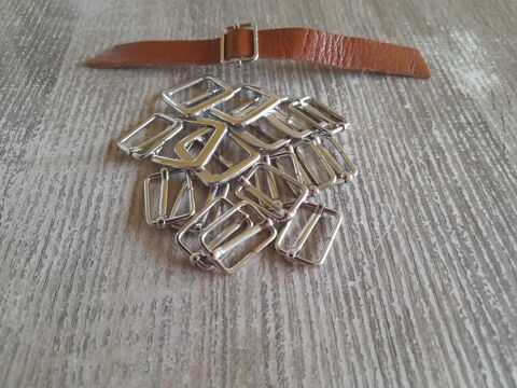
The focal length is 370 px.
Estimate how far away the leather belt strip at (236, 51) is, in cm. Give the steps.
Edge pixels: (87, 60), (429, 70)
Real size ~ 22.6 cm
Apparent size = sqrt((429 - 87)**2 + (70 - 60)**2) = 342 px
Distance from the camera = focal length * real size / apparent size = 370 * 22.6 / 342 = 24.5 cm
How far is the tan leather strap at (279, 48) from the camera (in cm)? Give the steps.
Edge pixels: (87, 59), (429, 72)
Real size ~ 22.6 cm
Apparent size = sqrt((429 - 87)**2 + (72 - 59)**2) = 342 px
Distance from the camera = focal length * real size / apparent size = 370 * 22.6 / 342 = 24.5 cm
